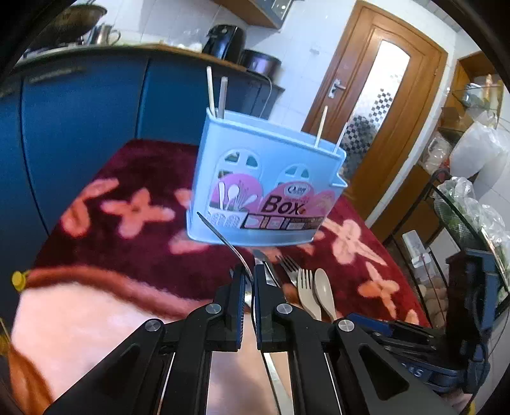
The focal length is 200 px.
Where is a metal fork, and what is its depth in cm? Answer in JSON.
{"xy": [291, 267], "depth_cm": 22.5}
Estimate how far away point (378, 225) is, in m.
1.32
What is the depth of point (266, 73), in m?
1.12
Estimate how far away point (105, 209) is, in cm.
20.3
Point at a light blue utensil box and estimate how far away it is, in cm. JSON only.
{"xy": [264, 186], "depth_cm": 19.3}
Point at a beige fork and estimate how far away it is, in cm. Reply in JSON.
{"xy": [305, 277], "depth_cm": 21.4}
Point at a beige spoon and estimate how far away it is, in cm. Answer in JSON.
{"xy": [323, 287], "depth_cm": 20.6}
